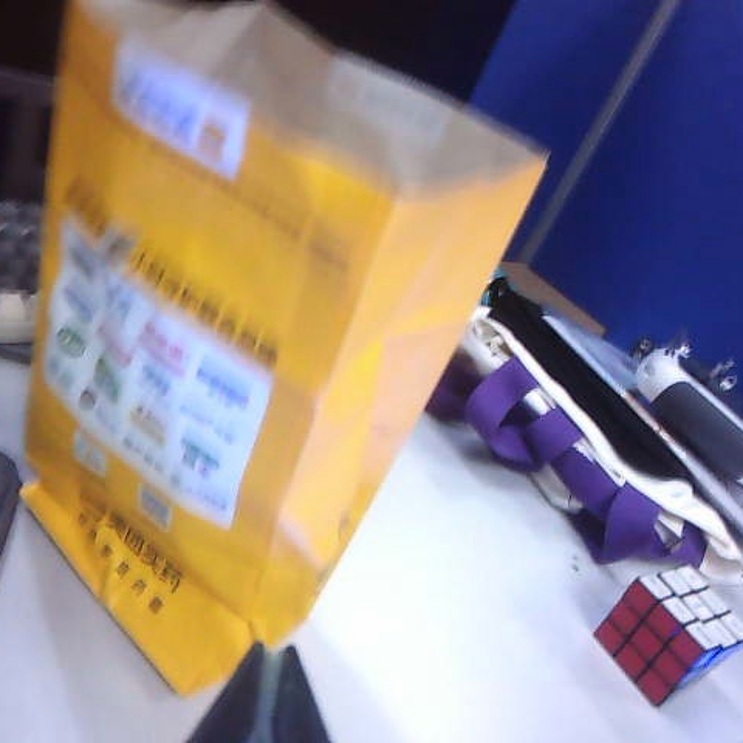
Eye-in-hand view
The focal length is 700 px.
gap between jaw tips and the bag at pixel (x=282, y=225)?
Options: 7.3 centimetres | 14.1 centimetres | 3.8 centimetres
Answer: 14.1 centimetres
